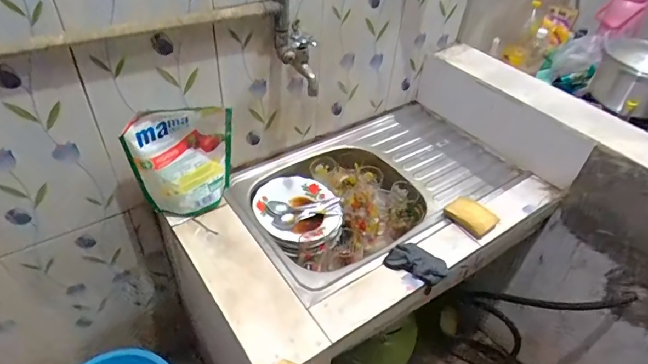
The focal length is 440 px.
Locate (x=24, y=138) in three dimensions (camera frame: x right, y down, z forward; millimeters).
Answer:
(-504, -73, 734)

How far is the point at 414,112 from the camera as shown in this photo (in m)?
1.294

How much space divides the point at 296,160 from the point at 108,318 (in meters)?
0.650

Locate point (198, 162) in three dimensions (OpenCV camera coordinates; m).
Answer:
(-0.256, -0.040, 0.892)

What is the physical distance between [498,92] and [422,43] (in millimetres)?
238

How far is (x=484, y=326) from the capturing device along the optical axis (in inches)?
54.40

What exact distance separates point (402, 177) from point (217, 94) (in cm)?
49.2

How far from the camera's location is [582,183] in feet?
3.328

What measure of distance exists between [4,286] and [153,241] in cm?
30.0

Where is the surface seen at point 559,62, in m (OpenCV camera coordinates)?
(0.974, -0.493, 1.806)

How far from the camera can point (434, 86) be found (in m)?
1.255

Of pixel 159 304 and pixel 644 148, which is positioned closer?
pixel 644 148

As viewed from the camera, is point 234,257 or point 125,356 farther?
point 125,356

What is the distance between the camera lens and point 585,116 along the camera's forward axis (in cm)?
104.7

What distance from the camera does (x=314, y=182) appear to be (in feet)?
3.549

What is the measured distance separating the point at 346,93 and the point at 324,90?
2.59 inches

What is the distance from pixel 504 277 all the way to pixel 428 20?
28.54 inches

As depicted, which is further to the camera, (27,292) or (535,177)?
(535,177)

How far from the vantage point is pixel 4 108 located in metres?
0.692

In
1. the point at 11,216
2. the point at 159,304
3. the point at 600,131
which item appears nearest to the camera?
the point at 11,216

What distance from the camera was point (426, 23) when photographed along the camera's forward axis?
1118mm

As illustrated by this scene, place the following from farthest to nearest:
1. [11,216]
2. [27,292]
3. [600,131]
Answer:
[600,131]
[27,292]
[11,216]

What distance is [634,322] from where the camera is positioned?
105.9 centimetres
